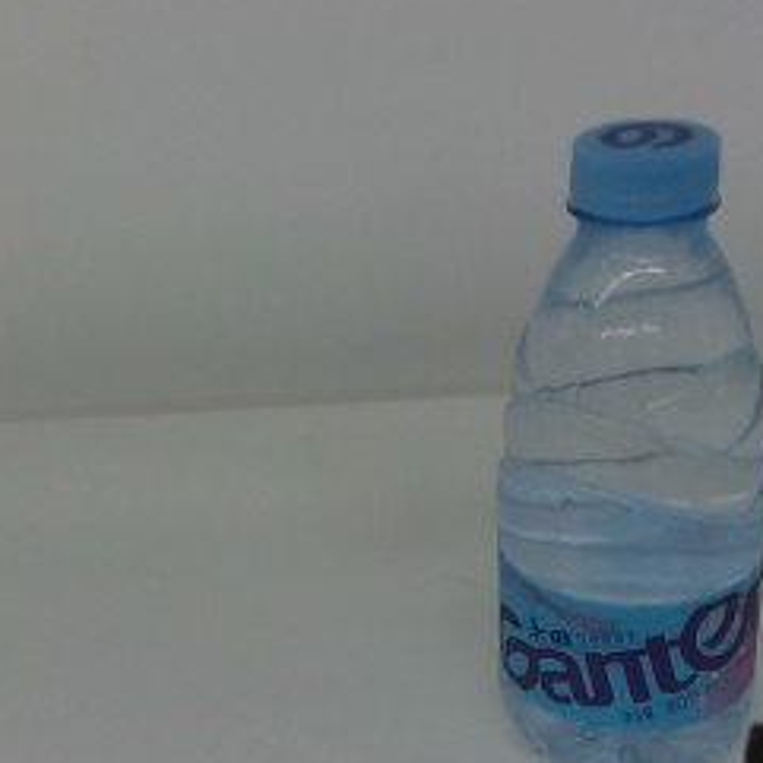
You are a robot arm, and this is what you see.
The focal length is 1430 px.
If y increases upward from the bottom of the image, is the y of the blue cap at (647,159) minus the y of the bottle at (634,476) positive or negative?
positive
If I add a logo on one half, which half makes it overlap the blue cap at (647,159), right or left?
right
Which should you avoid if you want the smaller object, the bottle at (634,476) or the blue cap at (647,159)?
the bottle
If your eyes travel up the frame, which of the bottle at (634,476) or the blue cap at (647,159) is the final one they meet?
the blue cap
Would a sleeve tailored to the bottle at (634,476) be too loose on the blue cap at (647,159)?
yes
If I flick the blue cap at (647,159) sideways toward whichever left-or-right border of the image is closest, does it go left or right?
right
